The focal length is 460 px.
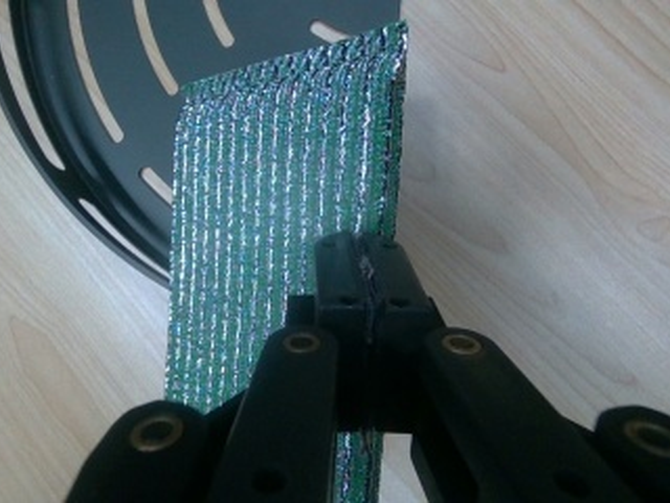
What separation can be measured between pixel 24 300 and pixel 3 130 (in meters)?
0.100

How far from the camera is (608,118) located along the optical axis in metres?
0.230

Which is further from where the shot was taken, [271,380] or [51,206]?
[51,206]

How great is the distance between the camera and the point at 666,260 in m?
0.224

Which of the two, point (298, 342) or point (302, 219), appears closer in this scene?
point (298, 342)

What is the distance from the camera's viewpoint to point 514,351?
224 millimetres

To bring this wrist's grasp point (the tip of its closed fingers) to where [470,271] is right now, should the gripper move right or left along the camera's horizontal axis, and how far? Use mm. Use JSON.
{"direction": "right", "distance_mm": 64}

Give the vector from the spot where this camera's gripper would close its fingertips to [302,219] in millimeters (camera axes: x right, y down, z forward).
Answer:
(-13, -17, 29)

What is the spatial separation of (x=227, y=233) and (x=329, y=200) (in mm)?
47

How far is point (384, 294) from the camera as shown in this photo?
0.083 m

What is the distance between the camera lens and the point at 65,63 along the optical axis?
250 millimetres

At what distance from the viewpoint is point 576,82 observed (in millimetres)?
232

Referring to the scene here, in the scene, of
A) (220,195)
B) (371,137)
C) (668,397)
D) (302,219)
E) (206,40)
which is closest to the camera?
(371,137)

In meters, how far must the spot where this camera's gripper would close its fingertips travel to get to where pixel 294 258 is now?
0.035

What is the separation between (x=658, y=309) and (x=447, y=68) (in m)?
0.155

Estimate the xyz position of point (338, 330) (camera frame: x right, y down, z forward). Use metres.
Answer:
(0.000, 0.014, 0.081)

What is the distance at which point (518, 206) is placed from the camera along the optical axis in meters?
0.230

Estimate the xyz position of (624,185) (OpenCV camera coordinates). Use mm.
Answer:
(140, -32, 227)

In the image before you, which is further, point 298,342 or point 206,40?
point 206,40

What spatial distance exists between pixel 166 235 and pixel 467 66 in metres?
0.180

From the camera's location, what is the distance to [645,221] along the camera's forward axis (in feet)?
0.740

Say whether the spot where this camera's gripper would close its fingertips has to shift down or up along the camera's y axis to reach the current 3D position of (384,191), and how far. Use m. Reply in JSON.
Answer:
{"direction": "up", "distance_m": 0.022}

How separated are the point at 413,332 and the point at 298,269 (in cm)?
6.9

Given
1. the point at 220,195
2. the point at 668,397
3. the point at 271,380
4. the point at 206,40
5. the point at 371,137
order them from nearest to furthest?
1. the point at 271,380
2. the point at 371,137
3. the point at 220,195
4. the point at 668,397
5. the point at 206,40

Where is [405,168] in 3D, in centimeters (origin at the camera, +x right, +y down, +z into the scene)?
(3.5, -4.2, 23.5)

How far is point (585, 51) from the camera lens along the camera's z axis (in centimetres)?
23.3

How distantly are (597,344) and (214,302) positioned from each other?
7.08 inches
